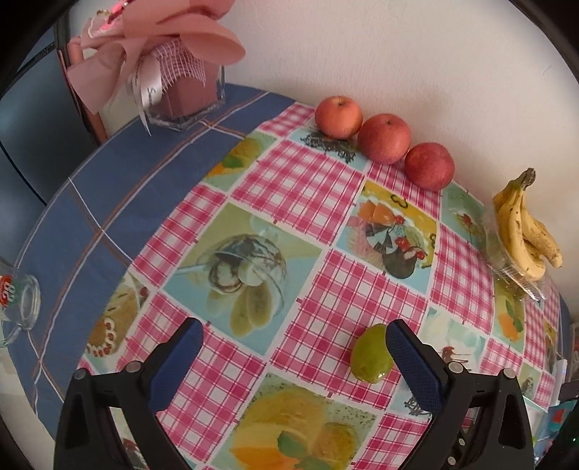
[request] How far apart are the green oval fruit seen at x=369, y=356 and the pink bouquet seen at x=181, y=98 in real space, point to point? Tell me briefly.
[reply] Approximately 40.1cm.
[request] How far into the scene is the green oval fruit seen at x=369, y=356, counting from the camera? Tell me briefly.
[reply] Approximately 15.2cm.
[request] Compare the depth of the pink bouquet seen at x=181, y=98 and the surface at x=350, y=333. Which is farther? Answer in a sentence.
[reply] The pink bouquet seen at x=181, y=98, it's more distant.
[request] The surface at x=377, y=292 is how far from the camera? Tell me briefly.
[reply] Close to 20.6cm.
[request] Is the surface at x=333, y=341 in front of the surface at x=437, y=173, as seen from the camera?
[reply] yes
